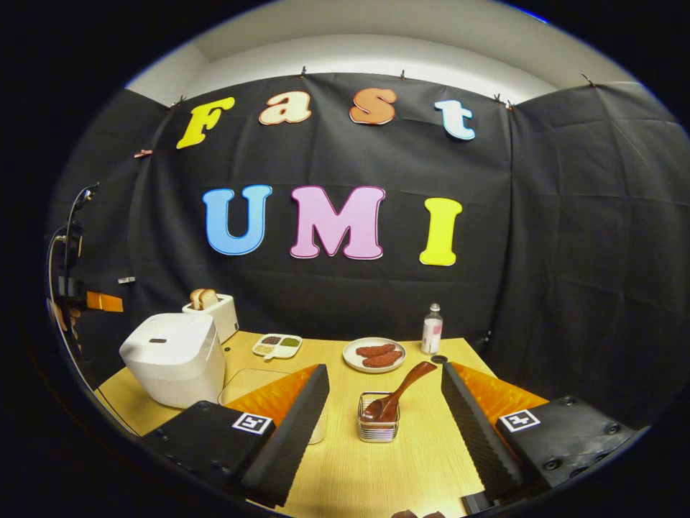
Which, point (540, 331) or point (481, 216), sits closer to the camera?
point (540, 331)

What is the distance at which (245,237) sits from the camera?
0.868m

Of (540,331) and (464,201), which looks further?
(464,201)

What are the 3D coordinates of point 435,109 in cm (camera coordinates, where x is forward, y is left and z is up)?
(83.0, -39.4, 84.0)

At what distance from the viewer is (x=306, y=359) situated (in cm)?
67.0

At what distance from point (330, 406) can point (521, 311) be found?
86.9 cm

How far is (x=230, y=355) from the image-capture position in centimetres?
64.5

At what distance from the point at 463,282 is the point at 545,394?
27.97 inches

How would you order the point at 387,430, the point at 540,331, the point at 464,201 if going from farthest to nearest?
1. the point at 464,201
2. the point at 540,331
3. the point at 387,430

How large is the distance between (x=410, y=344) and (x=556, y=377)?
640 mm

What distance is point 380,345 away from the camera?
2.444 feet

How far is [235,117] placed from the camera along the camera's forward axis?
788 millimetres

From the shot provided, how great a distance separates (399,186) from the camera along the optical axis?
2.811 feet

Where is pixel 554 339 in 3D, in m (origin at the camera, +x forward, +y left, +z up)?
(0.542, -0.778, -0.351)

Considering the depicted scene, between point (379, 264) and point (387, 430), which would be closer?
point (387, 430)

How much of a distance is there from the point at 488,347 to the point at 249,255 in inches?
47.57

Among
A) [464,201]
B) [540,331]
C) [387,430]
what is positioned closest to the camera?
[387,430]

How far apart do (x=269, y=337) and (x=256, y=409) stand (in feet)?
2.590

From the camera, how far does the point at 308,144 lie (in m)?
0.828

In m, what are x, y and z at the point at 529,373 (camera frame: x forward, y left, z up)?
(0.607, -0.746, -0.556)

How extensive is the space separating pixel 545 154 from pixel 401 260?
2.954 feet

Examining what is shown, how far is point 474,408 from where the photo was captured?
69 mm

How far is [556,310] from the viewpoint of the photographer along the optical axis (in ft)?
1.860
